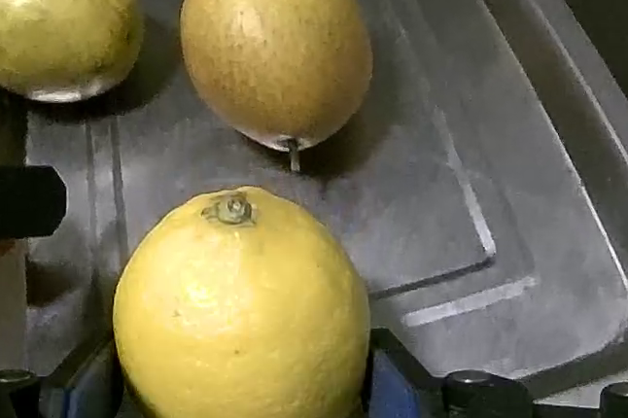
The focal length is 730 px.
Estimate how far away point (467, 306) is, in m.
0.182
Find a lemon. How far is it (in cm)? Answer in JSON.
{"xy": [241, 328], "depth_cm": 11.5}
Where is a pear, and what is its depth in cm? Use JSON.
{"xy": [275, 36], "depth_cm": 19.0}
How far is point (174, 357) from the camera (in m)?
0.117
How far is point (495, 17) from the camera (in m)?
0.237
